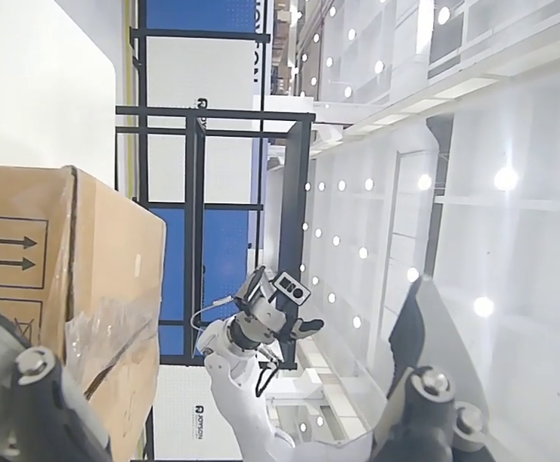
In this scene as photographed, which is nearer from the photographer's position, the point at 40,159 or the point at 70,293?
the point at 70,293

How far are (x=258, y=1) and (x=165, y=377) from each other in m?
3.292

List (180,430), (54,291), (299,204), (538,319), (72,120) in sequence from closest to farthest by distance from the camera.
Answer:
1. (54,291)
2. (72,120)
3. (299,204)
4. (180,430)
5. (538,319)

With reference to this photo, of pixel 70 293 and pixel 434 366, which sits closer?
pixel 434 366

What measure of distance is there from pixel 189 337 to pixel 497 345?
5044 millimetres

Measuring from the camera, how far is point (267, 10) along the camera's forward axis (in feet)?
9.822

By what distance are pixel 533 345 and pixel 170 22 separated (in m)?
5.260

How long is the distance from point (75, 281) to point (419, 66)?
6333 mm

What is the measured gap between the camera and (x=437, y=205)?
19.446 feet

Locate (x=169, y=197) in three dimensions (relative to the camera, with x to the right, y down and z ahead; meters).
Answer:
(-0.970, -0.295, 3.143)

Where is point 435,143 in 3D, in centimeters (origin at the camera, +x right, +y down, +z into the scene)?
(235.2, -132.0, 588.2)

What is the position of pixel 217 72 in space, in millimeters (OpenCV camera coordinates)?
(-510, -1279, 2997)

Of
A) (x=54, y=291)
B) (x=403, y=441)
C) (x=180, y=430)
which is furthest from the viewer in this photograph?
(x=180, y=430)

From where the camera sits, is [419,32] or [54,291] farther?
[419,32]

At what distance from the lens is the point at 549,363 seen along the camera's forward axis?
4.370 metres

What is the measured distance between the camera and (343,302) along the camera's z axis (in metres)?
7.373

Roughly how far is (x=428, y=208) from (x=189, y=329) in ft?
18.081

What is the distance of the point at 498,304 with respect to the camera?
4.996 m

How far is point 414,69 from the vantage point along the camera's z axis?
18.633ft

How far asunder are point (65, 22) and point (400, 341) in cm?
59.9

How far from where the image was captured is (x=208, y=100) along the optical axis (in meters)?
3.005

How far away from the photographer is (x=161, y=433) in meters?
3.186

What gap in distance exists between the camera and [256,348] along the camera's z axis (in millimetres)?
583
